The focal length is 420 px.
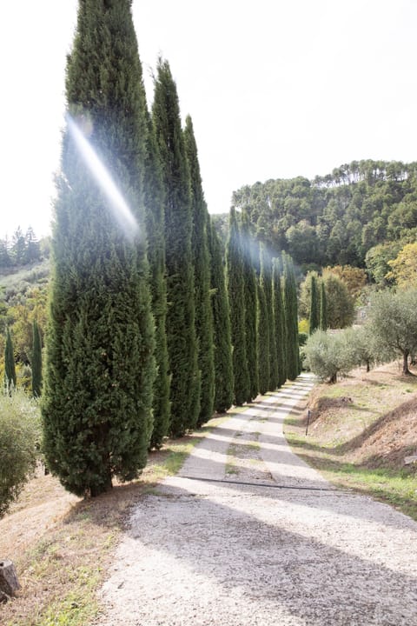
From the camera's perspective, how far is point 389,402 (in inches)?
603

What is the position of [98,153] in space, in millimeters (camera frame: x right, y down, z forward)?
(-1609, -2334, 6137)

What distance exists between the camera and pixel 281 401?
24188mm

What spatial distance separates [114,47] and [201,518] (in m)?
6.64

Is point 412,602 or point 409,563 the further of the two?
point 409,563

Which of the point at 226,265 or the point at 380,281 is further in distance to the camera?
the point at 380,281

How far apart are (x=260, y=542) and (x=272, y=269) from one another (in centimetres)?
3003

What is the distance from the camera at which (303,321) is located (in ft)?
192

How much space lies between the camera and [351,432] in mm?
12391

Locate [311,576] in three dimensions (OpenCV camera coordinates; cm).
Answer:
(79, 201, 321)

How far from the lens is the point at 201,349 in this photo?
13719mm

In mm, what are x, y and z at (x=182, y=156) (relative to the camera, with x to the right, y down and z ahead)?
(-742, -4542, 12141)

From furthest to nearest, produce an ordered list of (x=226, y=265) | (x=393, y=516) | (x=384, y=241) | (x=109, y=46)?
1. (x=384, y=241)
2. (x=226, y=265)
3. (x=109, y=46)
4. (x=393, y=516)

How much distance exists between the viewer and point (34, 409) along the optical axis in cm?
962

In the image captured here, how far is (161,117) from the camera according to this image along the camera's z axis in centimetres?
1175

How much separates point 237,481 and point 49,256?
457cm

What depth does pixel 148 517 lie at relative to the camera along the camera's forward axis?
4566 mm

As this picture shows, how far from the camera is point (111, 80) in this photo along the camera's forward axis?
6.31 meters

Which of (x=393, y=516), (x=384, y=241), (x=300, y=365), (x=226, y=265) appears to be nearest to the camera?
(x=393, y=516)

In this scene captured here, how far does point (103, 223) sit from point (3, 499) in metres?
5.72

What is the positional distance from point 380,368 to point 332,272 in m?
37.6

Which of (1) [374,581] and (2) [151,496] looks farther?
(2) [151,496]

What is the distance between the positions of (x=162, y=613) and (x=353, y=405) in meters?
14.3
